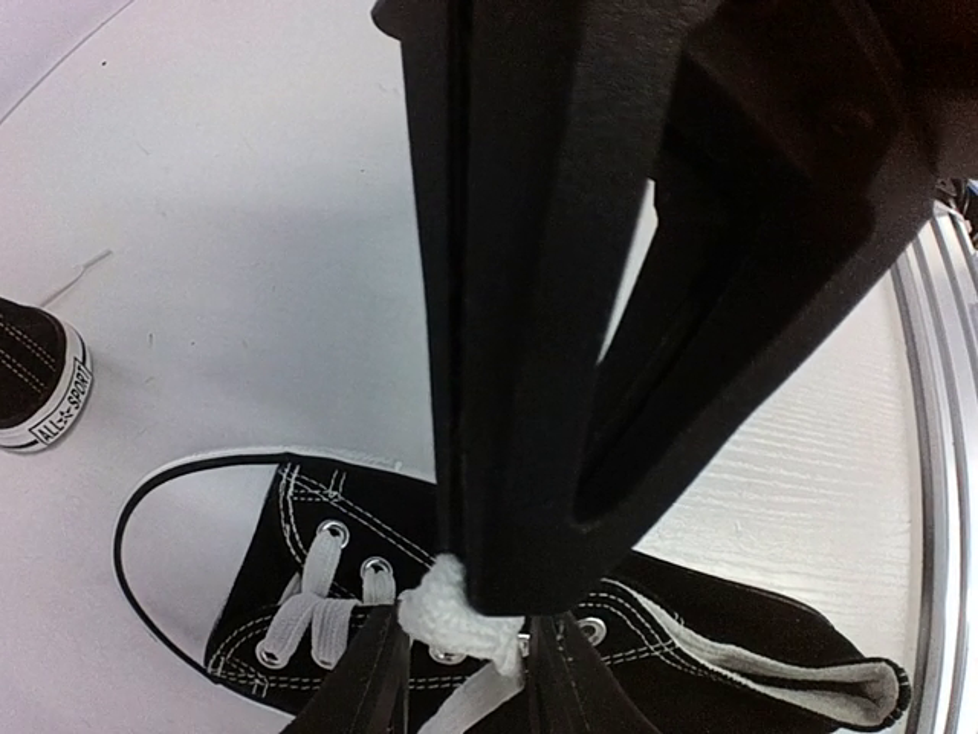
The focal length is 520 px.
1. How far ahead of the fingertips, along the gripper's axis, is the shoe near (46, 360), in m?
0.081 m.
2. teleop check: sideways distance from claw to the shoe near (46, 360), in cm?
Around 17.3 cm left.
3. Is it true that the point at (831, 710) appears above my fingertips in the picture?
No.
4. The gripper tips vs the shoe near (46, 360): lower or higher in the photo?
In the photo, the gripper tips appear lower than the shoe near (46, 360).
